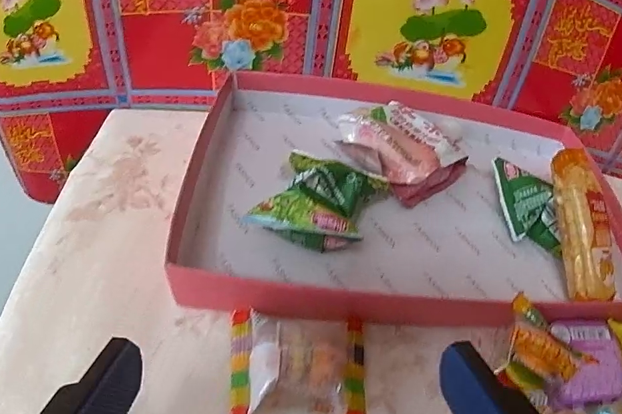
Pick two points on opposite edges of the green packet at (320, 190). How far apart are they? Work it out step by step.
Real size: about 4.5 cm
Edge pixels: (297, 243), (334, 160)
Apparent size = sqrt((334 - 297)^2 + (243 - 160)^2) = 91 px
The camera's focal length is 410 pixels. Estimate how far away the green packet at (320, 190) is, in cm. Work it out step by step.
Depth = focal length * real size / apparent size = 410 * 4.5 / 91 = 20.3 cm
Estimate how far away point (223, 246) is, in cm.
20.8
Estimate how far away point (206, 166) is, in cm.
22.6
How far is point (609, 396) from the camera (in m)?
0.146
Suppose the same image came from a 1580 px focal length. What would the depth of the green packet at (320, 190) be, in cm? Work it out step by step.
Depth = focal length * real size / apparent size = 1580 * 4.5 / 91 = 78.1 cm
